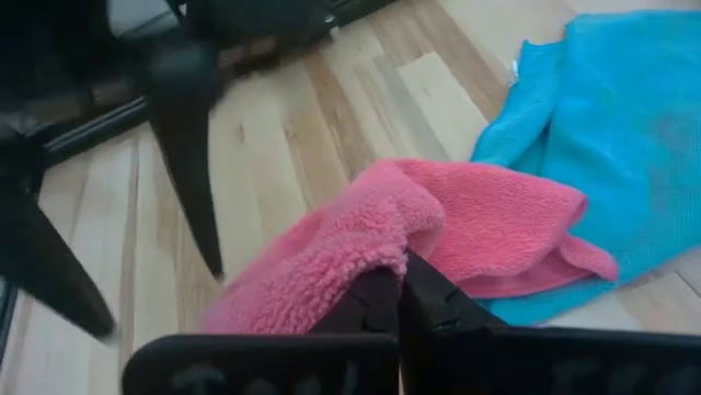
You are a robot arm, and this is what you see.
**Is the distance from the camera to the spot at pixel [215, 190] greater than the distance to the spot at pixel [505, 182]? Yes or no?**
yes

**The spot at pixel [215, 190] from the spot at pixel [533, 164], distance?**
Estimated: 29.1 cm.

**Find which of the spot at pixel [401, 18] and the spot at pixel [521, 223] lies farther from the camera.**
It's the spot at pixel [401, 18].

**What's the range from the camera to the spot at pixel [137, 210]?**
37.3 cm from the camera.

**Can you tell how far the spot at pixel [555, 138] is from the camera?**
The spot at pixel [555, 138] sits about 26.9 cm away.

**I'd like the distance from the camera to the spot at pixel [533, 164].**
About 27.0 cm from the camera.

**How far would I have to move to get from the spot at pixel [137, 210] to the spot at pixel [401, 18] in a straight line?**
Around 35.9 cm.

